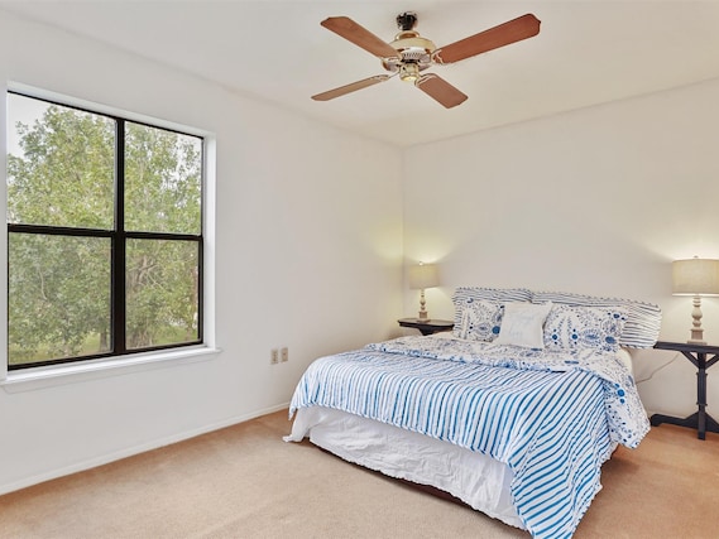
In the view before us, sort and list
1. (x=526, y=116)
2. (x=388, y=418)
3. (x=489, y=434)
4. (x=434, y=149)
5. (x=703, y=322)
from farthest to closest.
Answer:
1. (x=434, y=149)
2. (x=526, y=116)
3. (x=703, y=322)
4. (x=388, y=418)
5. (x=489, y=434)

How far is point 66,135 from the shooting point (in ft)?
9.10

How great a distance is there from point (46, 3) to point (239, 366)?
2.50m

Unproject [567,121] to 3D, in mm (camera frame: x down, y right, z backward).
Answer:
(-1261, 1776, -4089)

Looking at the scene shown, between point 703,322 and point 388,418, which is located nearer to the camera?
point 388,418

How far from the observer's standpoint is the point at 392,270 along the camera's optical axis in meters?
5.09

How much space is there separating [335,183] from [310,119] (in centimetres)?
62

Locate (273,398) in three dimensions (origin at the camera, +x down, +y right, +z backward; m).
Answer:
(1.04, -0.70, -3.82)

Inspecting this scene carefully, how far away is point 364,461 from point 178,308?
1.66 metres

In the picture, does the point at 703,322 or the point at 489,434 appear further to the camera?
the point at 703,322

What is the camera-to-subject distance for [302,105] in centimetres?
383

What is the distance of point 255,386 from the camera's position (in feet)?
12.1

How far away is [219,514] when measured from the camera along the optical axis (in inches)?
88.3

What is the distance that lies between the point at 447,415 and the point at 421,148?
340 centimetres

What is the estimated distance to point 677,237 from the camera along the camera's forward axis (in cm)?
361

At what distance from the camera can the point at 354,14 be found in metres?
2.46

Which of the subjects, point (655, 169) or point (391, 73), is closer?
point (391, 73)

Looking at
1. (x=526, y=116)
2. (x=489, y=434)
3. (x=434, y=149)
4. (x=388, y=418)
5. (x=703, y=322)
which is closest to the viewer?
(x=489, y=434)

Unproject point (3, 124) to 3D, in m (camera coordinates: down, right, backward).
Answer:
(-0.76, -1.86, -2.43)

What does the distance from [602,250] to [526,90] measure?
145 cm

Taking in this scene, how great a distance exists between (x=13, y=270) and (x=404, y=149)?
12.5ft

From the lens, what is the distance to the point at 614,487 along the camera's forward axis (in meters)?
2.54

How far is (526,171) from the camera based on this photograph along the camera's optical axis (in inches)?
171
